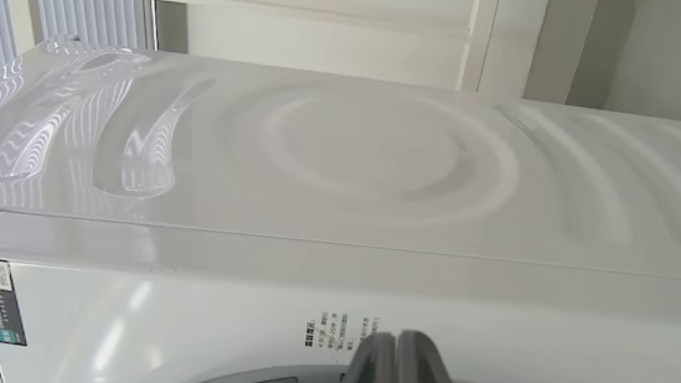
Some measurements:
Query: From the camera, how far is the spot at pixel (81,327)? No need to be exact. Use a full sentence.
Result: Measured from the camera, the spot at pixel (81,327) is 0.39 meters away.
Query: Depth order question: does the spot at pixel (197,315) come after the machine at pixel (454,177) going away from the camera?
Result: no
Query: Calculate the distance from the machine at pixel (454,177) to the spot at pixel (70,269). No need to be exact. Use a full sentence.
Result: Going straight from the machine at pixel (454,177) to the spot at pixel (70,269) covers 0.34 meters.
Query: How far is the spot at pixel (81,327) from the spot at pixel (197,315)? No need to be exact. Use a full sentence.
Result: The distance of the spot at pixel (81,327) from the spot at pixel (197,315) is about 0.08 meters.
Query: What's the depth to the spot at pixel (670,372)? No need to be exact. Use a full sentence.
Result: From the viewpoint of this photo, the spot at pixel (670,372) is 0.39 meters away.
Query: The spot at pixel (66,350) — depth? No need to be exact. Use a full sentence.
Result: The spot at pixel (66,350) appears at a camera distance of 0.40 meters.
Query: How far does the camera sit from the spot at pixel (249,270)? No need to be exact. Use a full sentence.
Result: The distance between the lens and the spot at pixel (249,270) is 0.40 meters.
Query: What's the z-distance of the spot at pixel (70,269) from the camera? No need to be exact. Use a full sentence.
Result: The spot at pixel (70,269) has a depth from the camera of 0.38 meters.
